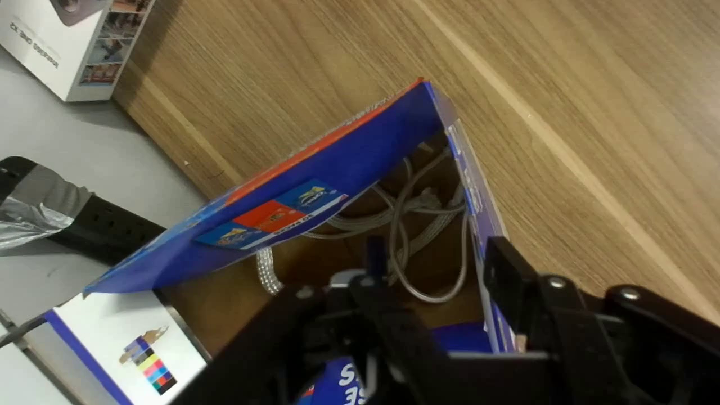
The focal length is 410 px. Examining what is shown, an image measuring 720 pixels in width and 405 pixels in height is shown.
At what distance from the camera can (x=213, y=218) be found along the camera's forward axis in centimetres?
22.7

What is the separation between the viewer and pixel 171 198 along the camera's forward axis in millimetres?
488

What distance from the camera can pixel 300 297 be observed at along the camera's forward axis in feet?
0.378

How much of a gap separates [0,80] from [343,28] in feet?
1.191

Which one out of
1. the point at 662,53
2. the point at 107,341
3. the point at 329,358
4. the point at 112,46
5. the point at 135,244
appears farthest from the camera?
the point at 112,46

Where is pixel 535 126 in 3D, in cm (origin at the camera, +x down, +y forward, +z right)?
(-7.1, 37.3, 15.8)

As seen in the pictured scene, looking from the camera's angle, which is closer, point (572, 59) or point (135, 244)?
point (572, 59)

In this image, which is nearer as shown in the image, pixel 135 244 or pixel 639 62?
pixel 639 62

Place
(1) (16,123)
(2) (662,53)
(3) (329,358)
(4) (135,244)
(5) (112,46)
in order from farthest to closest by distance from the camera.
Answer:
(5) (112,46) → (1) (16,123) → (4) (135,244) → (2) (662,53) → (3) (329,358)

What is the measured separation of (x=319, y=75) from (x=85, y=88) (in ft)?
0.882

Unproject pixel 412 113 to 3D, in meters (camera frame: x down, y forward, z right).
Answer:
(-0.044, 0.199, 0.025)

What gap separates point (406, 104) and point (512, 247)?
80 mm

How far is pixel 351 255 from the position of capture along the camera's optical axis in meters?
0.465

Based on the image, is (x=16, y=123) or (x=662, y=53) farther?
(x=16, y=123)

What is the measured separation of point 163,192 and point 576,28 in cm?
45.6

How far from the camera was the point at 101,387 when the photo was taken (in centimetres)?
31.2

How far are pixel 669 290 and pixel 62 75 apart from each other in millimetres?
644

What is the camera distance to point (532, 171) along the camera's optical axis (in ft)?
1.263

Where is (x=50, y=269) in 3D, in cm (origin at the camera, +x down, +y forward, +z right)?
(5.4, 34.4, -26.0)

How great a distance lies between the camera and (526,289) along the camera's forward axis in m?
0.134

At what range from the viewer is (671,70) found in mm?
333

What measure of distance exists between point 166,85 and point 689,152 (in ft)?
1.719

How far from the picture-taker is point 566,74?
1.165ft
